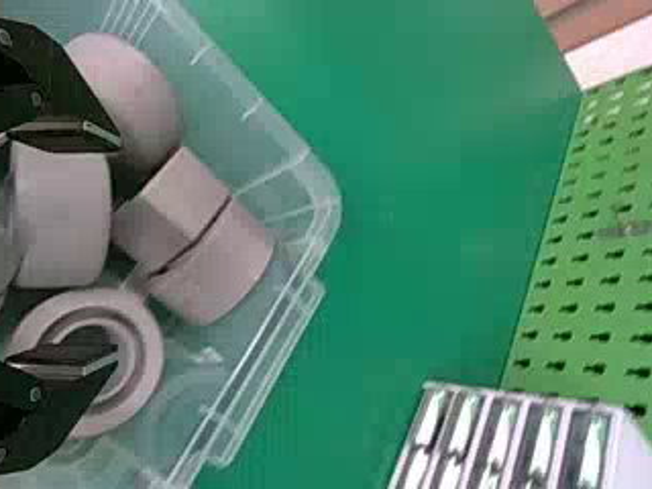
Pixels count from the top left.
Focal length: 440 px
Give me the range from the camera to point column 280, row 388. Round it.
Point column 280, row 388 sits about 17 inches away.

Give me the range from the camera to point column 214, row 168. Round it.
Point column 214, row 168 sits about 14 inches away.

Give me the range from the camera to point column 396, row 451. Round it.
Point column 396, row 451 sits about 21 inches away.

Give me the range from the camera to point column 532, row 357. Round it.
Point column 532, row 357 sits about 26 inches away.

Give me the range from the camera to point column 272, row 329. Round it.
Point column 272, row 329 sits about 11 inches away.

